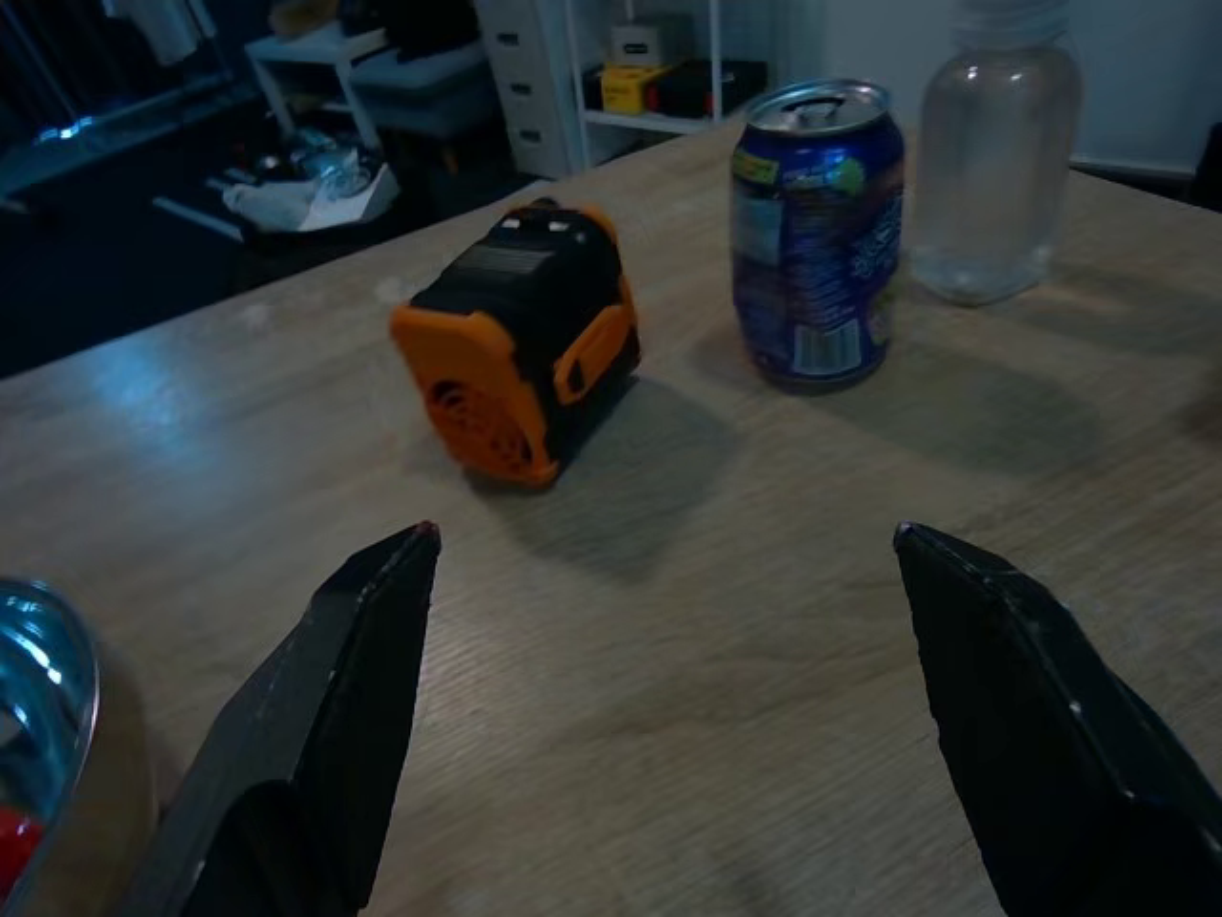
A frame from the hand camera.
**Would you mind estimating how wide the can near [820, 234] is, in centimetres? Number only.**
5.9

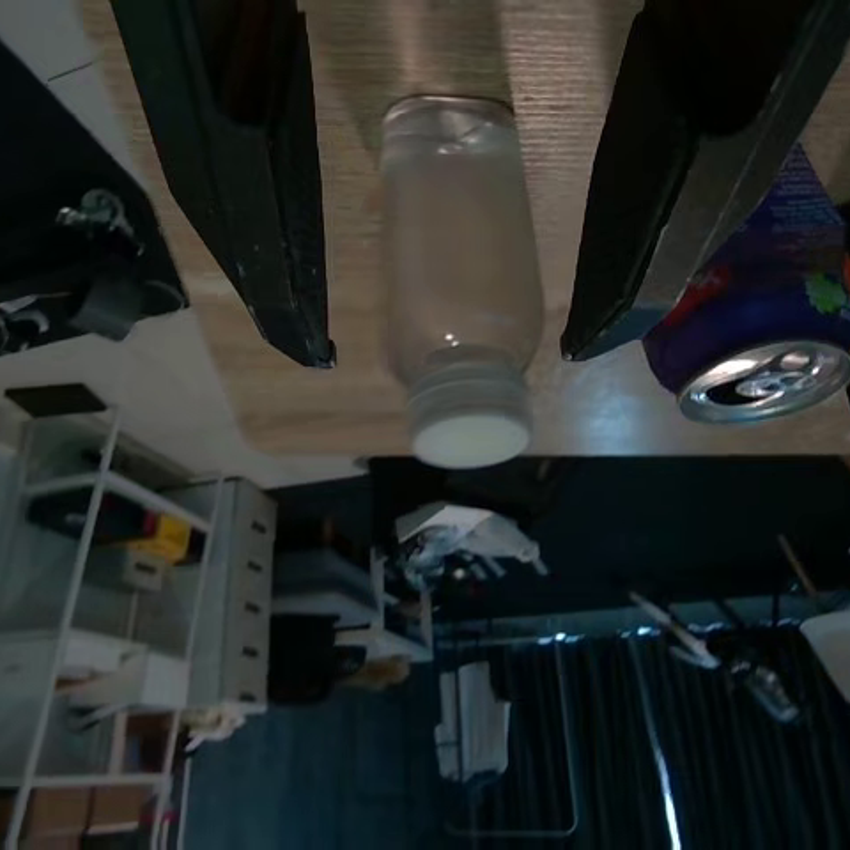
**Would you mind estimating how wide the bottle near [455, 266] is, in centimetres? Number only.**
4.1

